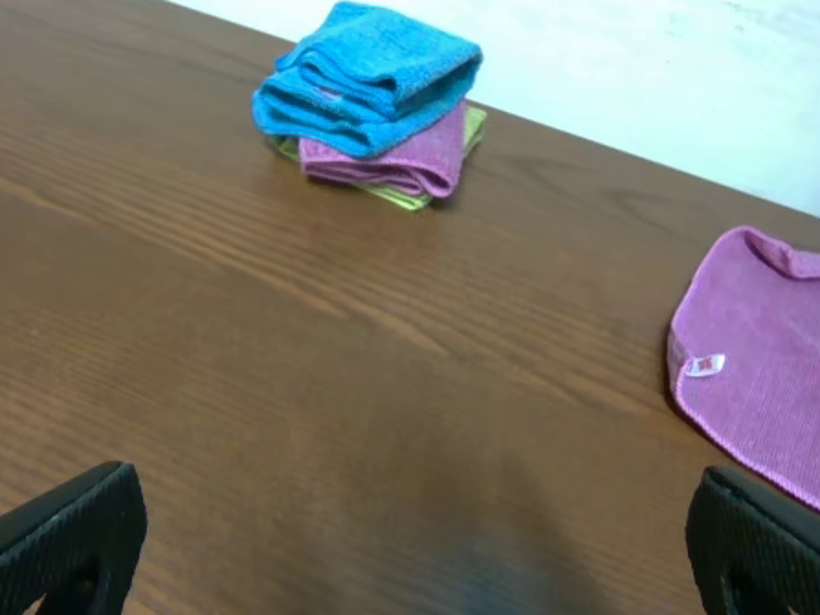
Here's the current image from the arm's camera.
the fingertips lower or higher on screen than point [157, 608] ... higher
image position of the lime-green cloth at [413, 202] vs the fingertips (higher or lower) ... higher
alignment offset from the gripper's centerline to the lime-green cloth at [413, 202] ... right by 1 mm; down by 61 mm
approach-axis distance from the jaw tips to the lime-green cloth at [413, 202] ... 334 mm
